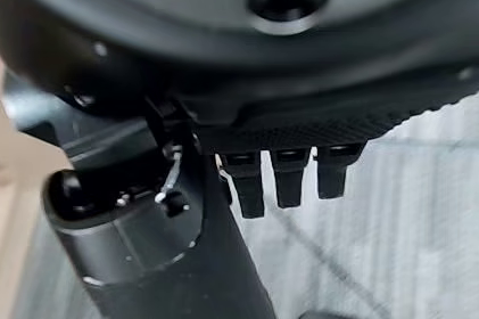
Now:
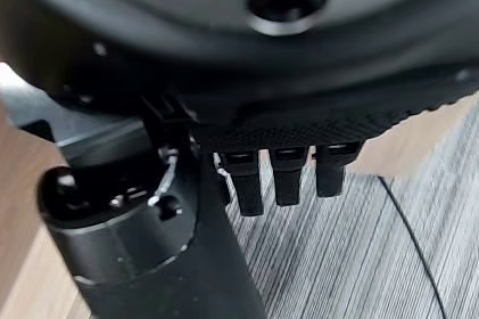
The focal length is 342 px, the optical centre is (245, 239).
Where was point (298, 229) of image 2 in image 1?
hidden
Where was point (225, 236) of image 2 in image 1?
on the gripper
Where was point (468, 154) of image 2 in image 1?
hidden
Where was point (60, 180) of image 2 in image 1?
on the gripper
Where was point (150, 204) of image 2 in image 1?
moved
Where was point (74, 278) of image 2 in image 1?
on the gripper
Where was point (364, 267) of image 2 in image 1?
hidden
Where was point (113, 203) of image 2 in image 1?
on the gripper
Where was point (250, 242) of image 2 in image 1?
hidden
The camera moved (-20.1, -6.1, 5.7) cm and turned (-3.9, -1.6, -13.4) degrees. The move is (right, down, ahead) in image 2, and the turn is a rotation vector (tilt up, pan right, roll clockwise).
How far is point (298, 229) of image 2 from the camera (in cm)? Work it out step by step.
Match in image 1: hidden, so can't triangulate
Estimated depth: about 58.4 cm
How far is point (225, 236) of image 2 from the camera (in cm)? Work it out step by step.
Match in image 1: it moves with the camera, so can't triangulate
Estimated depth: about 8.6 cm
